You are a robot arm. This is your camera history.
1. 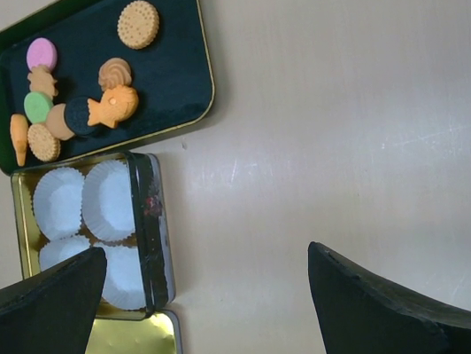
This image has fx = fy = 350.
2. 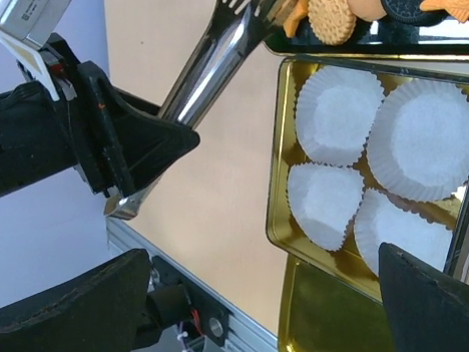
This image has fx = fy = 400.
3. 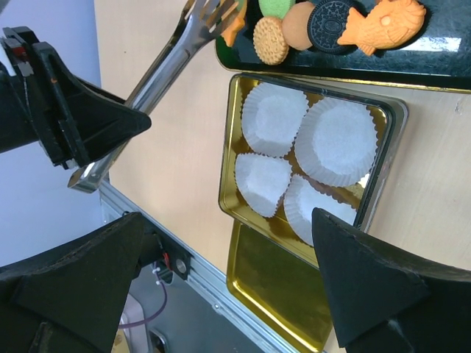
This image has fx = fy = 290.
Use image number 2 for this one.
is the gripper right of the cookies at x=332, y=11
No.
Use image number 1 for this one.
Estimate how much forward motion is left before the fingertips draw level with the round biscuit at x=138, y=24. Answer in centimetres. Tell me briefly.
30.6 cm or so.
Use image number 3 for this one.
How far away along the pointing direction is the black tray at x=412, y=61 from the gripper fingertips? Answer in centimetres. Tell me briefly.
Close to 14.4 cm.
